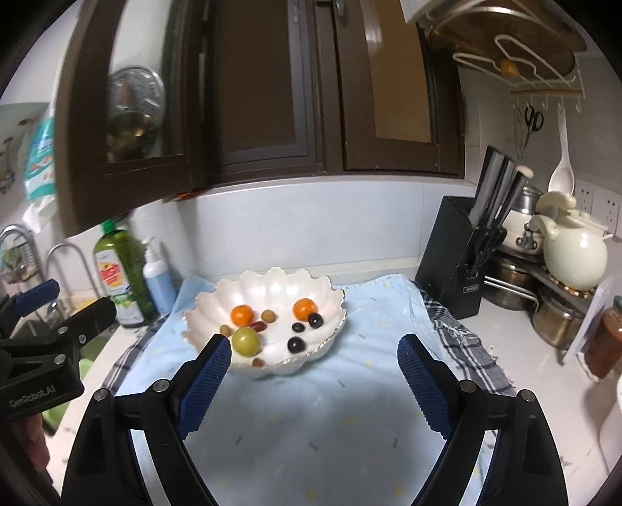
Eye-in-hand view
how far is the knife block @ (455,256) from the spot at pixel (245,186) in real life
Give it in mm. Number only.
439

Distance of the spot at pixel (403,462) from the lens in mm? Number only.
190

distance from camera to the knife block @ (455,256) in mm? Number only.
385

